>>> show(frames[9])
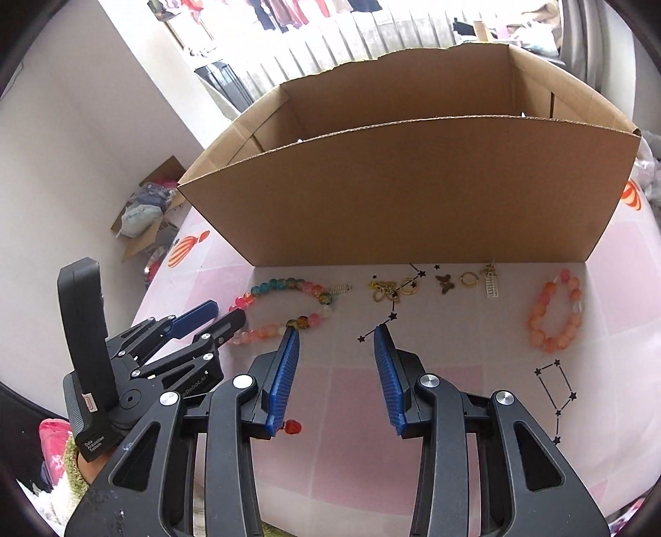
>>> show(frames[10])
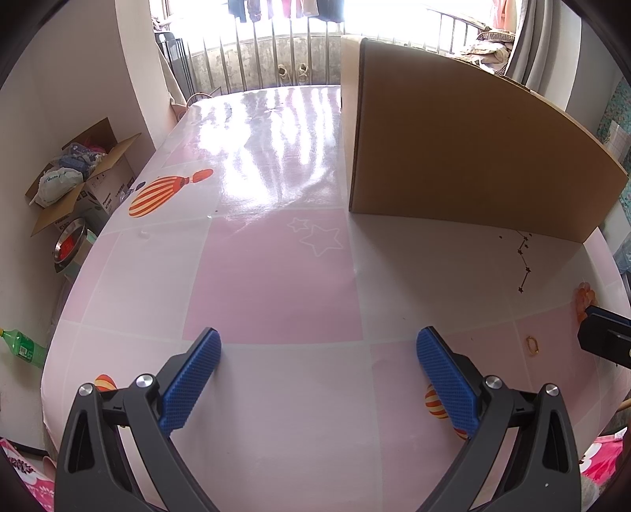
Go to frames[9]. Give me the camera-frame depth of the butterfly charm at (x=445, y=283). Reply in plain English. Looks like 14.6 cm.
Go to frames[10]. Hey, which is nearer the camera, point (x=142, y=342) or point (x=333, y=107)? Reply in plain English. Point (x=142, y=342), I think.
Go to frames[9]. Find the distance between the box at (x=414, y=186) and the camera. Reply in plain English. The box at (x=414, y=186) sits about 10.6 cm away.
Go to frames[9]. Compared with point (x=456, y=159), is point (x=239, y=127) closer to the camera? no
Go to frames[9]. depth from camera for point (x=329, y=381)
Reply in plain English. It's about 14.0 cm away.
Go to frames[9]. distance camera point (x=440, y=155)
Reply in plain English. That's 8.7 cm.
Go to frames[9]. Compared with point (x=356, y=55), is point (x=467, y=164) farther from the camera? no
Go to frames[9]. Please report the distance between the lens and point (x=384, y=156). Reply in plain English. It's roughly 9.5 cm from the lens.
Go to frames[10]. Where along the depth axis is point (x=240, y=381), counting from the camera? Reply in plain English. Maybe 10.1 cm.
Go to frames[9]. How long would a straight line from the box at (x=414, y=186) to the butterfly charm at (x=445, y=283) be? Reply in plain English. About 6.9 cm.
